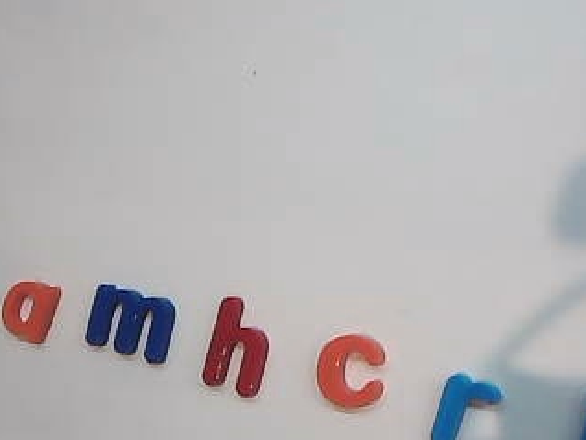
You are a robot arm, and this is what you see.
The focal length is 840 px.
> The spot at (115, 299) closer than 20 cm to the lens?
no
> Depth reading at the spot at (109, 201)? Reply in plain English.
From where the picture was taken, the spot at (109, 201) is about 32.1 cm away.
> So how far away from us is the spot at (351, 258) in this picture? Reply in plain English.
The depth of the spot at (351, 258) is 27.9 cm.
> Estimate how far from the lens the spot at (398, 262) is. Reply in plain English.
From the viewpoint of this photo, the spot at (398, 262) is 27.2 cm away.
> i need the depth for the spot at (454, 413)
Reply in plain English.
Looking through the camera, the spot at (454, 413) is about 25.2 cm away.
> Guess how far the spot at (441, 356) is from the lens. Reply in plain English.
The z-distance from the camera to the spot at (441, 356) is 26.1 cm.
